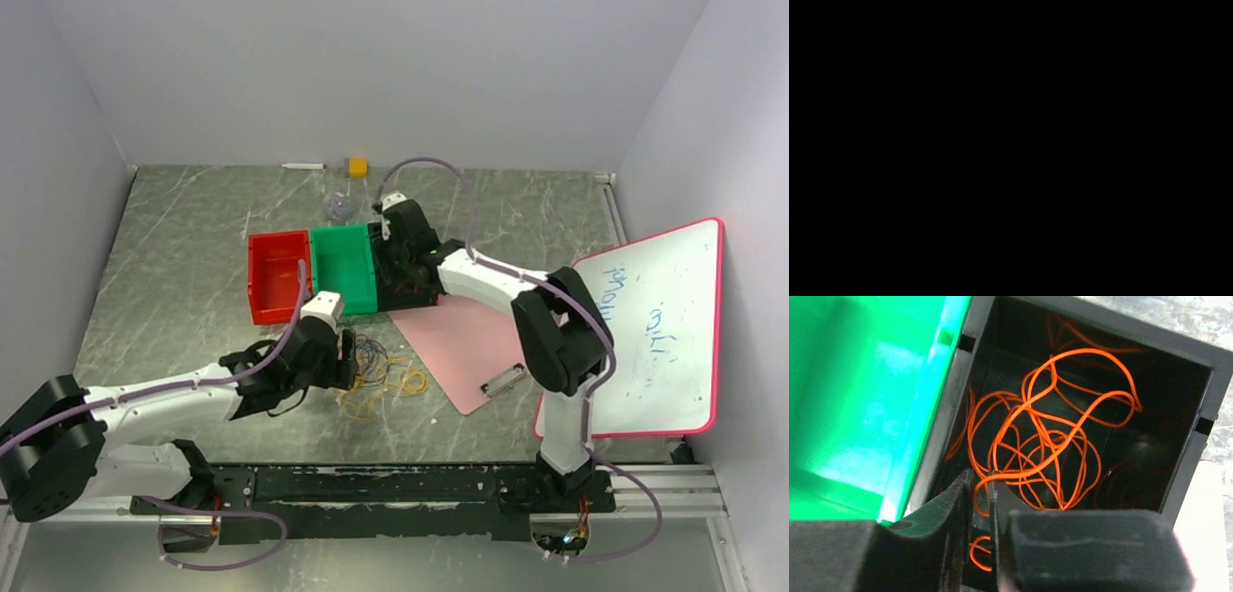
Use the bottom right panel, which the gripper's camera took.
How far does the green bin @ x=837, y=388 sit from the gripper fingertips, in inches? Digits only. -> 5.0
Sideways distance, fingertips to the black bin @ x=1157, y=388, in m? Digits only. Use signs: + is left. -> -0.095
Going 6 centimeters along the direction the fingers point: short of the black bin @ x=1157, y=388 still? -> no
